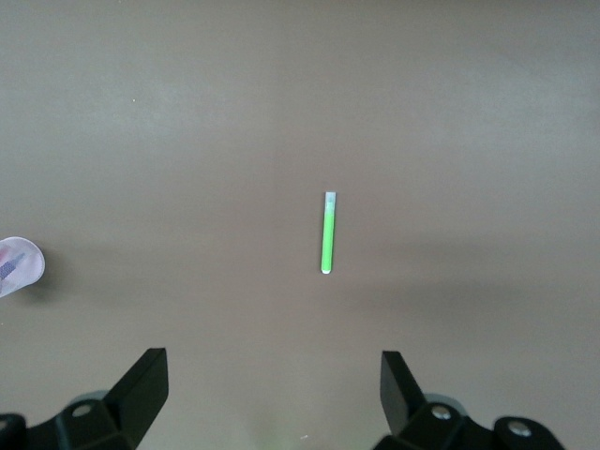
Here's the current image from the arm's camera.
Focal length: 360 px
Question: Need depth of pixel (220, 267) from the camera. Measure in centimeters.
Answer: 59.8 cm

Question: Are the camera and pixel (233, 60) separated by more than 88 cm?
Answer: no

Question: How far is pixel (233, 60) located from pixel (508, 162) (centimeters)?
Answer: 45.3 cm

Question: Depth to pixel (195, 125), please. Measure in centimeters.
Answer: 55.5 cm

Question: Estimate how far from the lens pixel (508, 162) is. Measure in centimeters.
Answer: 56.9 cm

Question: Give me the range from the camera to pixel (291, 148). Measure in centimeters.
Answer: 56.3 cm

